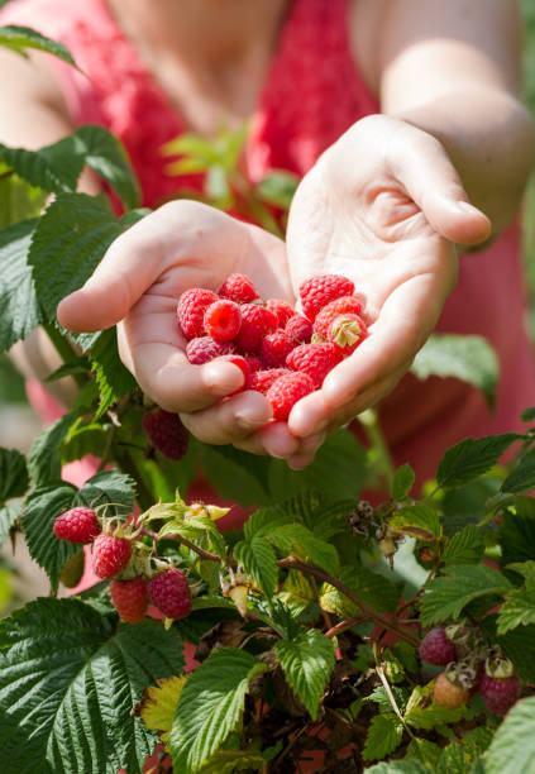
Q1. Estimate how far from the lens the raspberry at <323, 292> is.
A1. 48.7 cm.

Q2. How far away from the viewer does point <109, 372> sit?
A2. 44.5 cm.

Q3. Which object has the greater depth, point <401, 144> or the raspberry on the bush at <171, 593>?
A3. Point <401, 144>.

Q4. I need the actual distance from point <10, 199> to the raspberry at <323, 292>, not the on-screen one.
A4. 17.3 cm.

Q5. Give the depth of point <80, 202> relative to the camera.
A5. 47.8 cm.

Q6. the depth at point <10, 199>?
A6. 58.0 cm.

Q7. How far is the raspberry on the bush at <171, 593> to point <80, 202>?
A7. 16.8 cm.

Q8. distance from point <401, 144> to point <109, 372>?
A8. 13.5 cm.

